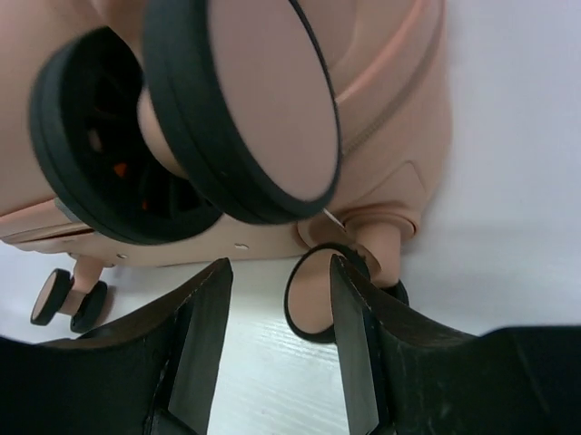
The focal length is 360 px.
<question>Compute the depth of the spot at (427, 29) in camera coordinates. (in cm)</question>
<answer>about 13.3 cm</answer>
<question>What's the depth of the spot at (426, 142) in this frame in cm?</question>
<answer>about 17.6 cm</answer>
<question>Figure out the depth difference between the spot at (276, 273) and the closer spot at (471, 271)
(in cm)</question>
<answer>about 6.9 cm</answer>
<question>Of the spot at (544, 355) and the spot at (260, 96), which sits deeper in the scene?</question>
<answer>the spot at (260, 96)</answer>
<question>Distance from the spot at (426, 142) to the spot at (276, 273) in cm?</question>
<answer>about 14.8 cm</answer>
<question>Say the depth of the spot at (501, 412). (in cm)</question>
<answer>about 3.5 cm</answer>
